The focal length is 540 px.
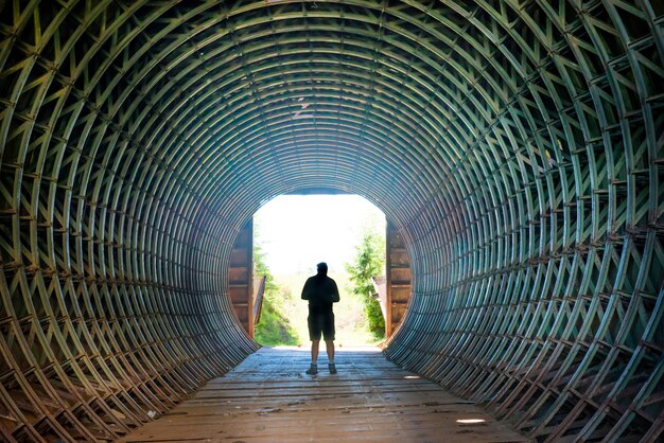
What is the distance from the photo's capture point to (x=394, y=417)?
7969 mm

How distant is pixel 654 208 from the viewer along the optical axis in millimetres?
5480

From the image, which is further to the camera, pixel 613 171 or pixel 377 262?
pixel 377 262

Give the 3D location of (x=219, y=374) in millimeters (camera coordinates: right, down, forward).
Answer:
(-2682, 3638, 12844)

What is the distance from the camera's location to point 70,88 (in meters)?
6.75

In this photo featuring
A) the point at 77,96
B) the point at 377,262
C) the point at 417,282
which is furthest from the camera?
the point at 377,262

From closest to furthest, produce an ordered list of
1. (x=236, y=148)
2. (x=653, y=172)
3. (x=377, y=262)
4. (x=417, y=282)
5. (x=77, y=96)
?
(x=653, y=172) → (x=77, y=96) → (x=236, y=148) → (x=417, y=282) → (x=377, y=262)

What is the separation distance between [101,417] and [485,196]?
7946mm

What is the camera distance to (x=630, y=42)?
5359 millimetres

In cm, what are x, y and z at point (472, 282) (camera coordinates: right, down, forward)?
(317, 138, 1220)

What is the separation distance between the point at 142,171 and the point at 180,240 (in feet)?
12.3

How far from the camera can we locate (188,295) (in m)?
14.6

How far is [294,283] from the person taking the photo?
71812 millimetres

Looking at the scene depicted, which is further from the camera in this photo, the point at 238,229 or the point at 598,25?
the point at 238,229

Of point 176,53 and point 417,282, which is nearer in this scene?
point 176,53

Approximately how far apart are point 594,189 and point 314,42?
21.0 feet

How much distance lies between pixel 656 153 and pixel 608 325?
80.2 inches

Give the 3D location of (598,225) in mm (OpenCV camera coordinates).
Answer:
(3378, 47, 6852)

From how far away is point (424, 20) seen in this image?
9.04m

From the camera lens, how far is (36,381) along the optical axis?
6344 mm

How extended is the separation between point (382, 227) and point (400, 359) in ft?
94.8

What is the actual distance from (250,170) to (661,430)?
14039 mm

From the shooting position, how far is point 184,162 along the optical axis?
12.3m
